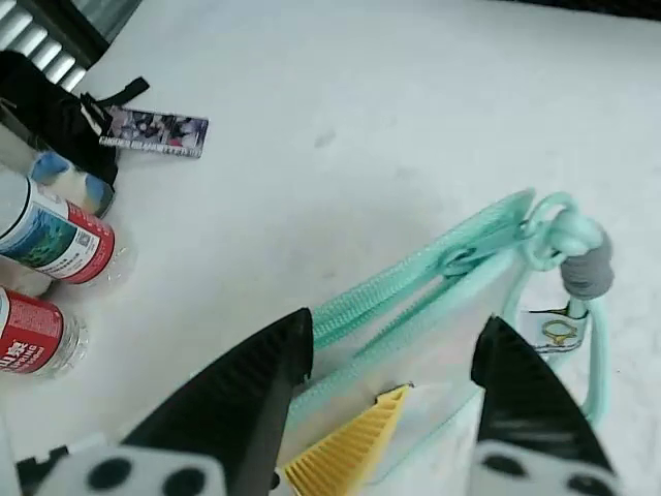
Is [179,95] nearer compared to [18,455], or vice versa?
[18,455]

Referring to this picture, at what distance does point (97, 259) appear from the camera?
411 millimetres

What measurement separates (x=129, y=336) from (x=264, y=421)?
1.211 feet

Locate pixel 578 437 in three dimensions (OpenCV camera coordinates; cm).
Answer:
(4.3, 3.4, 8.5)

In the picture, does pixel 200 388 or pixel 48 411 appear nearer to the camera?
pixel 200 388

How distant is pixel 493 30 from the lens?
1.505ft

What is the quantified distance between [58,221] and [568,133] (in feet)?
1.37

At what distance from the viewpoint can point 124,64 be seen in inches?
24.01

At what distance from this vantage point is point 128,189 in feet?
1.65

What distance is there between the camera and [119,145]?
19.08 inches

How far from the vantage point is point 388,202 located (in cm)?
40.7

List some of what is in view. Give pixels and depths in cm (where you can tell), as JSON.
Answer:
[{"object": "pouch", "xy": [434, 301]}, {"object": "printed card", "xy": [155, 131], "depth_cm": 50.0}, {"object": "black bag", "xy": [52, 109], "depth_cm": 43.7}, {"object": "grey bead", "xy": [586, 271]}]

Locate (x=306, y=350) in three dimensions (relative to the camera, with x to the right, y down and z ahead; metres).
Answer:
(-0.010, 0.030, 0.135)

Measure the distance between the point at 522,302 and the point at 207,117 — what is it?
0.38m

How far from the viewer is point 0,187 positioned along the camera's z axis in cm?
34.4

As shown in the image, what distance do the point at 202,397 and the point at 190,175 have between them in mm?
425

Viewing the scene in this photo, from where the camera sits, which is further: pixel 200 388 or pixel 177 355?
pixel 177 355

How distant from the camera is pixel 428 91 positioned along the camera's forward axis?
0.45 metres
